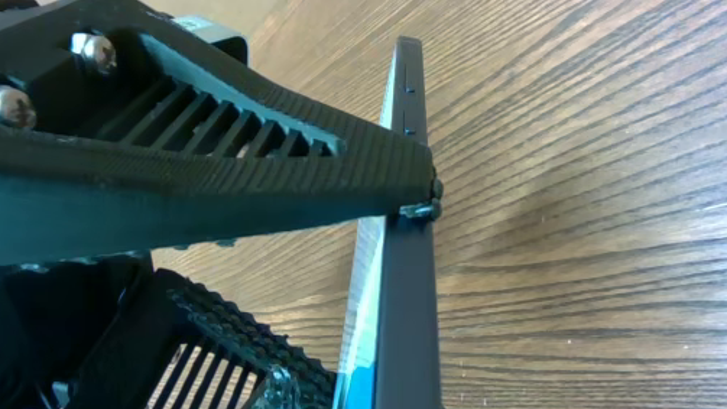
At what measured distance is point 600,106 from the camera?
216 mm

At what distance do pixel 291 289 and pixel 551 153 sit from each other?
0.217 meters

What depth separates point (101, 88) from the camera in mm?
83

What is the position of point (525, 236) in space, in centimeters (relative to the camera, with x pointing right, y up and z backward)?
(7.7, -1.5, -22.4)

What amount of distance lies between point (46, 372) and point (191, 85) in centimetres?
8.2

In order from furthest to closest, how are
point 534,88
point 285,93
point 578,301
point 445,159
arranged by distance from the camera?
point 445,159
point 534,88
point 578,301
point 285,93

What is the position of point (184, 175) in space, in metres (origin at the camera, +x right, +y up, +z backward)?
(-0.024, 0.004, -0.063)

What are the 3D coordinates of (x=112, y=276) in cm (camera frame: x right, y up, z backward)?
(-7.1, -2.1, -13.0)

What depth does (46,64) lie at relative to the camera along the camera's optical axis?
0.071 metres

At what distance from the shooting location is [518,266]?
221mm

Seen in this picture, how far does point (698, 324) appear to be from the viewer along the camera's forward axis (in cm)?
16.2

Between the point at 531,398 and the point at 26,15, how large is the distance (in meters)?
0.209

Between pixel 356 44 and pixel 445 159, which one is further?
pixel 356 44

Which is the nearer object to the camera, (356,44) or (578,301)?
(578,301)

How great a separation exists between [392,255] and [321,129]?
0.025 m

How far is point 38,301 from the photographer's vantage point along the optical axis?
0.104 m

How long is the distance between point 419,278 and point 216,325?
0.309 feet

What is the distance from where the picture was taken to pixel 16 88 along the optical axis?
0.067m

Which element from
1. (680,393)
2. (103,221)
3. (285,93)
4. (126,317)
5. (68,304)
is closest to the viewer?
(103,221)

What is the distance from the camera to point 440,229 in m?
0.266

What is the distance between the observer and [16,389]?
0.329 feet

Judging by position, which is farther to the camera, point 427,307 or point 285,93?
point 285,93
